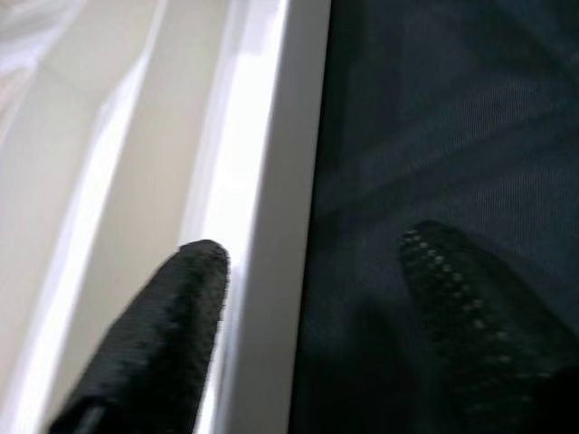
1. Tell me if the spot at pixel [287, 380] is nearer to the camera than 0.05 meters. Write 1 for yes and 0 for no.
0
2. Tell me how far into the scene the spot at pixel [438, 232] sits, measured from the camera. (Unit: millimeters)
The spot at pixel [438, 232] sits about 88 millimeters away.
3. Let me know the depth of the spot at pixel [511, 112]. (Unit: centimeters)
The spot at pixel [511, 112] sits about 11.8 centimeters away.
